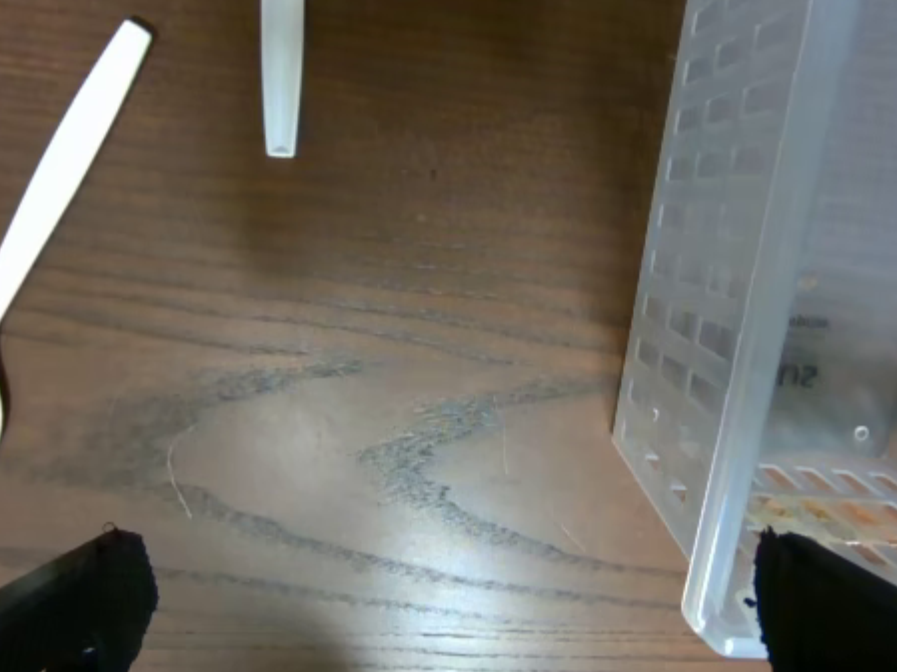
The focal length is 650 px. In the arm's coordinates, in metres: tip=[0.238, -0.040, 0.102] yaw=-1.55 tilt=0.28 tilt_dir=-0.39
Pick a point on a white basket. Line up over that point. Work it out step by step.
White basket: pixel (834, 365)
Where the gripper would land: (403, 374)
Error right in the image ≈ 0.146 m
Error up in the image ≈ 0.001 m
Image right, in the arm's axes = (cos(yaw), sin(yaw)) = (cos(-1.55), sin(-1.55)) = (0.021, -1.000)
Image up, in the arm's axes = (-sin(yaw), cos(yaw)) = (1.000, 0.021)
Move = error right * image right + error up * image up = 0.146 * (0.021, -1.000) + 0.001 * (1.000, 0.021) = (0.004, -0.146) m
Target = tip + move = (0.238, -0.040) + (0.004, -0.146) = (0.242, -0.186) m
Distance to move = sqrt(0.004^2 + (-0.146)^2) = 0.146 m
Already lined up (within 0.02 m)? 0.146 >= 0.02, so no
